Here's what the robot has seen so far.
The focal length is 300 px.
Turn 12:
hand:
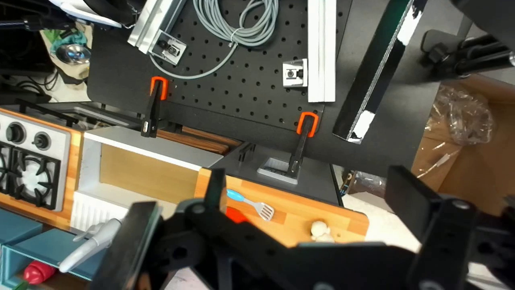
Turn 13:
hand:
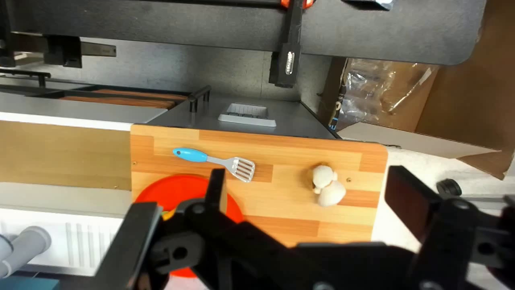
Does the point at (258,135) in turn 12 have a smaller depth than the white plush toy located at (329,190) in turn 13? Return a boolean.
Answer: false
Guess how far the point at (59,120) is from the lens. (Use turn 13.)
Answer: approximately 50.5 centimetres
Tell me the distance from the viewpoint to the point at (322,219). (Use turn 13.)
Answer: approximately 48.4 centimetres
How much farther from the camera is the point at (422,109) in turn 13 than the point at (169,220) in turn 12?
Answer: 86.2 centimetres
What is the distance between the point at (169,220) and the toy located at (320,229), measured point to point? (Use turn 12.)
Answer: approximately 57.1 centimetres
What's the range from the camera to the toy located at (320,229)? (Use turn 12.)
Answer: approximately 63.8 centimetres
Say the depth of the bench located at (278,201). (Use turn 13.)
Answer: approximately 47.8 centimetres
